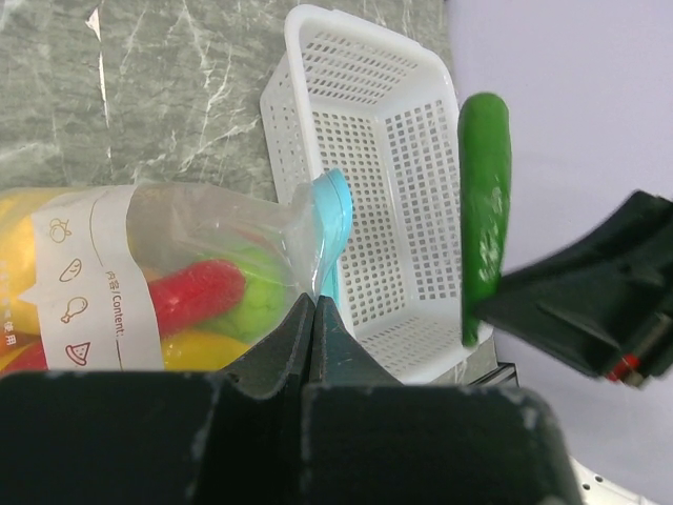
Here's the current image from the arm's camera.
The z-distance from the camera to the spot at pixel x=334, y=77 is 45 cm.
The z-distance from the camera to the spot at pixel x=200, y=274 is 23 cm.
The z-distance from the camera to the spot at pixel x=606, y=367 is 23 cm.
